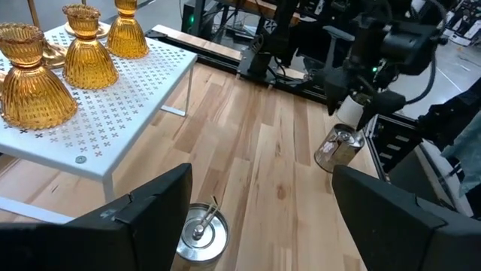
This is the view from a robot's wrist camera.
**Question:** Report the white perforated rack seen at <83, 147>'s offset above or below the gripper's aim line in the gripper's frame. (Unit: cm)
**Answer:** For the arm to point straight at the white perforated rack seen at <83, 147>, its up/down shift in the gripper frame is 4.3 cm down.

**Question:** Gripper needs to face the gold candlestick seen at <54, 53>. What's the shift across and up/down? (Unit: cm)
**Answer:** Correction is 27.4 cm to the left and 5.0 cm up.

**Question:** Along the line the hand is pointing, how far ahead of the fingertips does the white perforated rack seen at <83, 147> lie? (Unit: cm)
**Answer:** Looks like 14.2 cm.

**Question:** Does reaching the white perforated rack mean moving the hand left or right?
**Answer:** For the white perforated rack, it's left.

